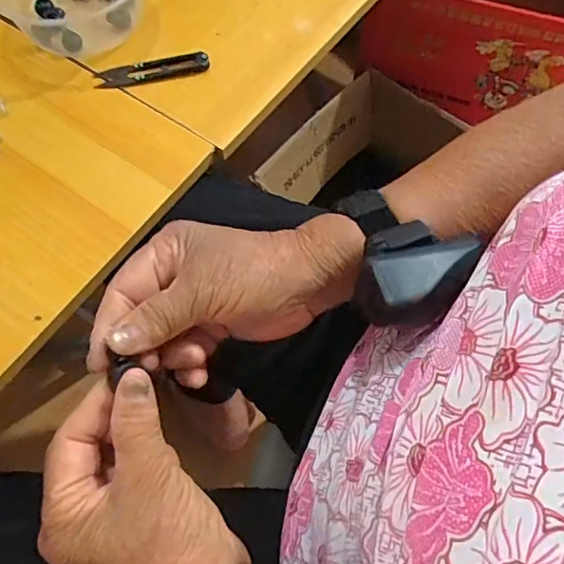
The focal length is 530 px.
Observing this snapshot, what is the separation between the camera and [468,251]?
272 millimetres

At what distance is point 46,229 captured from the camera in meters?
0.410

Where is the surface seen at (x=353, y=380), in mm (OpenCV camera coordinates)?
(42, 57, 306)

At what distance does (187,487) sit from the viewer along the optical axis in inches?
9.67

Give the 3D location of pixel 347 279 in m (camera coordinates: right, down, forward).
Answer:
(0.036, -0.001, 0.288)

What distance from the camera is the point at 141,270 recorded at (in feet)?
0.926

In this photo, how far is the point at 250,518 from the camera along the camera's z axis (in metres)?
0.398

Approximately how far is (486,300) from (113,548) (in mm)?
190

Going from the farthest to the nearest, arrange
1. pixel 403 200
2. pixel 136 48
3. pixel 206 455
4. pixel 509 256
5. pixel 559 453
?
pixel 206 455 → pixel 136 48 → pixel 403 200 → pixel 509 256 → pixel 559 453

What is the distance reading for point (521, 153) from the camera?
0.283 metres

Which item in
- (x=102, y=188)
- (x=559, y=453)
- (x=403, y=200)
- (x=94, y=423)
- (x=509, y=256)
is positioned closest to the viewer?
(x=559, y=453)

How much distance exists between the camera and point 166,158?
0.442 meters

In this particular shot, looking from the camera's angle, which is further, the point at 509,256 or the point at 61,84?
the point at 61,84

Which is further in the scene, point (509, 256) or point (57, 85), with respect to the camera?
point (57, 85)

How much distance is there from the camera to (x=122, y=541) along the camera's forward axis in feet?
0.744

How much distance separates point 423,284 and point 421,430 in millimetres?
71

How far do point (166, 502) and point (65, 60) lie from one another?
41.6 cm

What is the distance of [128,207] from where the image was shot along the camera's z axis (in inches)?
16.60

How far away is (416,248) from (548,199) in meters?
0.066

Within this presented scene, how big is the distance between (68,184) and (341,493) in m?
0.321

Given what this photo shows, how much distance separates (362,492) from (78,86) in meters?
0.416

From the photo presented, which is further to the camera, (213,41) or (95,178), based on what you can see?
(213,41)

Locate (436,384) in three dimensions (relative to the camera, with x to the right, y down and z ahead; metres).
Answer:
(0.067, 0.045, 0.230)
